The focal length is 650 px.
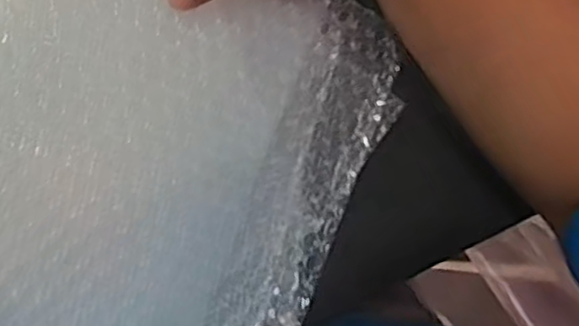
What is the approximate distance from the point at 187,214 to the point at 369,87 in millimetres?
128

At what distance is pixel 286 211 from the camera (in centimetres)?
37.3

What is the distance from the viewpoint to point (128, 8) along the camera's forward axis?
0.311m

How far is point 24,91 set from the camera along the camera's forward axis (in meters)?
0.289

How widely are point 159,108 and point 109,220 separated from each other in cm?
6.2

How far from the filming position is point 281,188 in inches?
14.52

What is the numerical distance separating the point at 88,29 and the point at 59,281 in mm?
126

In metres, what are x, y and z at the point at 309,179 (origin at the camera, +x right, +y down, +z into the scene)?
(0.009, 0.009, 0.377)

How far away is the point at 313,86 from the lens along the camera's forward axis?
370mm

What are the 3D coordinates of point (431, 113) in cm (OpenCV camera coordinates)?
(7.8, -3.0, 41.6)

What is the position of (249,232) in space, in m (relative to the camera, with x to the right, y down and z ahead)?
(-0.024, 0.038, 0.362)

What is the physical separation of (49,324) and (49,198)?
0.212 feet

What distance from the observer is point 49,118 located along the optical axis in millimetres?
296

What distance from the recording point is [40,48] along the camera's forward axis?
0.291 m

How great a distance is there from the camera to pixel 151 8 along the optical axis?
317 millimetres

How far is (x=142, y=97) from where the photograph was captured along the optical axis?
0.319 m

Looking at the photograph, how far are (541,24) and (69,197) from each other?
0.235 meters

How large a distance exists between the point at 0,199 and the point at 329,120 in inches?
7.31
